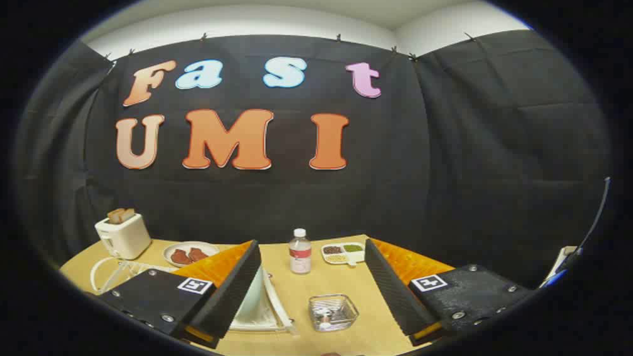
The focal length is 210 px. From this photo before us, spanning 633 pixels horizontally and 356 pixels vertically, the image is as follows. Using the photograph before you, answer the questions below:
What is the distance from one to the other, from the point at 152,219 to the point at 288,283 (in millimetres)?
638

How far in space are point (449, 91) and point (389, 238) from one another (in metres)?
0.86

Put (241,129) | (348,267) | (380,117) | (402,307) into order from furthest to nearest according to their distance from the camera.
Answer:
(380,117) > (241,129) > (348,267) > (402,307)

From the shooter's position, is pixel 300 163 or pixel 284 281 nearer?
pixel 284 281

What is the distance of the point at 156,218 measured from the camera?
2.150ft

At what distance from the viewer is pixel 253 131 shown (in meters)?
0.73

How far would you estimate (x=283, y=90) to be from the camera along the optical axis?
0.75 metres

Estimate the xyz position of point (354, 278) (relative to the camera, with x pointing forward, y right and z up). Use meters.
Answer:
(0.547, 0.117, -0.344)

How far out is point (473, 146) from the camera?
67.8 centimetres

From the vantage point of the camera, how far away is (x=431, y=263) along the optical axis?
0.312 ft

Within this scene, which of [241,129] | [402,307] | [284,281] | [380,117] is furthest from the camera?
[380,117]

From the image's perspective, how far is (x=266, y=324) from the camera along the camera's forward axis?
1.025 feet

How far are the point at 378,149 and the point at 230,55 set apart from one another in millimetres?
805

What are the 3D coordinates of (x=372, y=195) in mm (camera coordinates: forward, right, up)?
(881, 244, -91)

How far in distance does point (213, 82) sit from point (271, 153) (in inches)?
16.40

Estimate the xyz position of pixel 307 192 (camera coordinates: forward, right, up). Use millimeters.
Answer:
(805, -37, -67)

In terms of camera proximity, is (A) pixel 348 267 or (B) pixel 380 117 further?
(B) pixel 380 117

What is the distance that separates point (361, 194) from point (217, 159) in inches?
23.91

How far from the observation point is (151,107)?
0.61 metres

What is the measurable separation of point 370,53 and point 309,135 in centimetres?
60.5

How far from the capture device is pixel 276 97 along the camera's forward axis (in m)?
0.74

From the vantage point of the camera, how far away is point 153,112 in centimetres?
61.2
